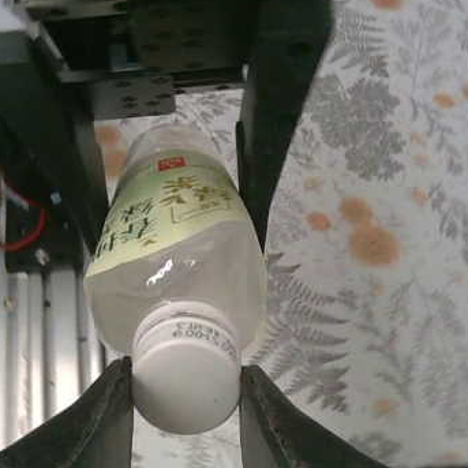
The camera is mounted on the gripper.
Width-wise, the white cap at pixel (184,348) comes in at 1.1 inches.
Between the bottle at pixel (175,280) and the white cap at pixel (184,348), the one more in the foreground is the white cap.
